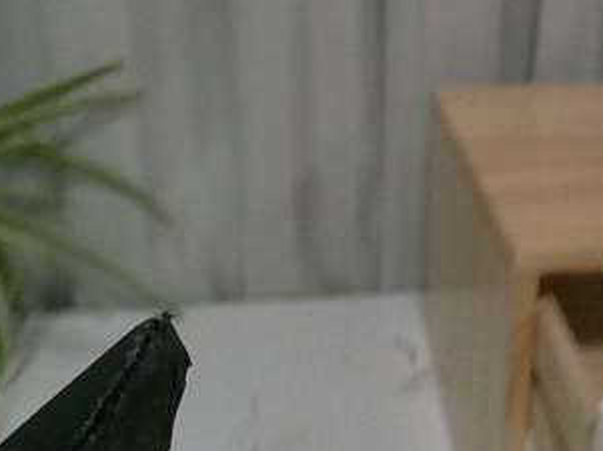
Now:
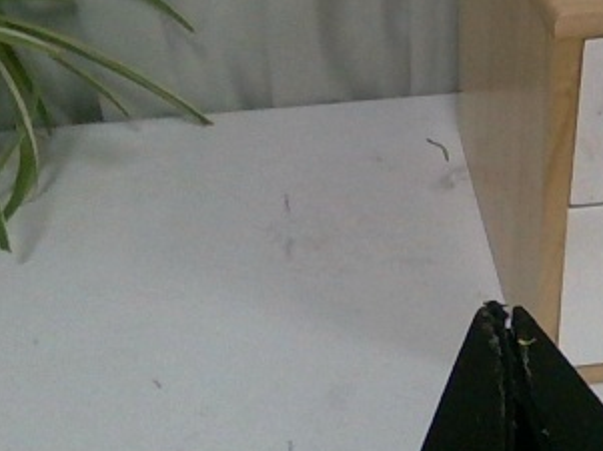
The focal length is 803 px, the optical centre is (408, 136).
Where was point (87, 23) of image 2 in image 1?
[71, 215]
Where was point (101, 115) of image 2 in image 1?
[73, 300]
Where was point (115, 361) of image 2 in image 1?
out of view
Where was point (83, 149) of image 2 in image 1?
[52, 339]
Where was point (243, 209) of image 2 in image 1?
[209, 409]
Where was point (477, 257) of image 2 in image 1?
out of view
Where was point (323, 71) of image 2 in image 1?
[296, 267]
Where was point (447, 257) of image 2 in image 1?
out of view
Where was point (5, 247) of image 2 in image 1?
out of view
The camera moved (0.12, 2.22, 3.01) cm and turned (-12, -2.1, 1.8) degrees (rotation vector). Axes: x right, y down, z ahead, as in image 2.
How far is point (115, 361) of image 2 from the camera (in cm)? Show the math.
In image 1: out of view, so can't triangulate
Estimated depth ≈ 43.2 cm
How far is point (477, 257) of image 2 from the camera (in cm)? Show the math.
In image 1: out of view, so can't triangulate
Estimated depth ≈ 50.1 cm
